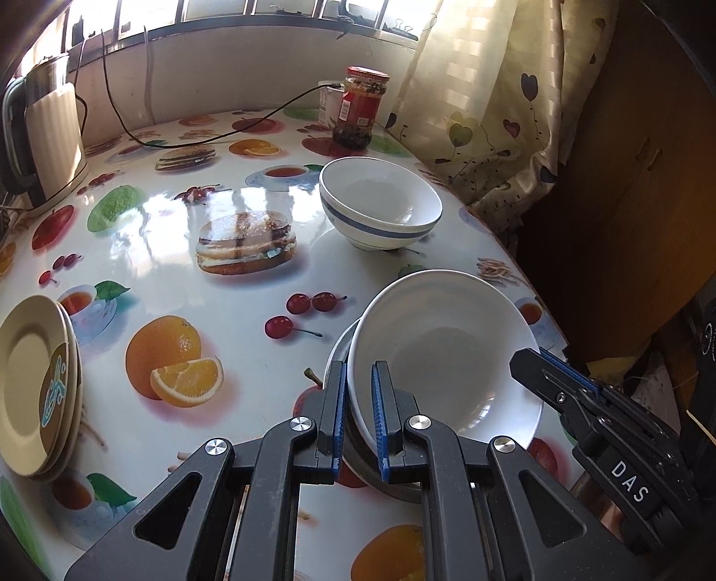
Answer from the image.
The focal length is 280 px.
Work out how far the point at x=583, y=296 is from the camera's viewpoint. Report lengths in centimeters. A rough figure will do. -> Its depth is about 69 centimetres.
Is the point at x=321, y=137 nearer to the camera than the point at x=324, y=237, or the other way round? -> The point at x=324, y=237, it seems.
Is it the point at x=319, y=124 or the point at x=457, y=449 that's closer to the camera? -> The point at x=457, y=449, I think.
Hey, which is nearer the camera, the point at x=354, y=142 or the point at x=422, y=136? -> the point at x=354, y=142
